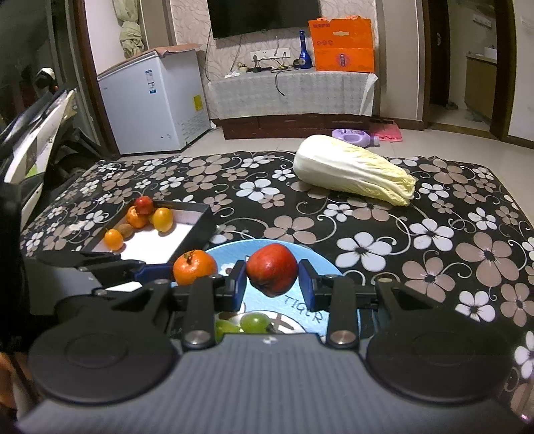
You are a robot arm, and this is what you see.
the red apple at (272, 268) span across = 3.0 cm
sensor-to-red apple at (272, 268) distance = 13.2 cm
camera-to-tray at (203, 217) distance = 32.9 cm
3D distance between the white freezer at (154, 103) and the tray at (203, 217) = 180.2 cm
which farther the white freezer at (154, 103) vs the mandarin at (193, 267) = the white freezer
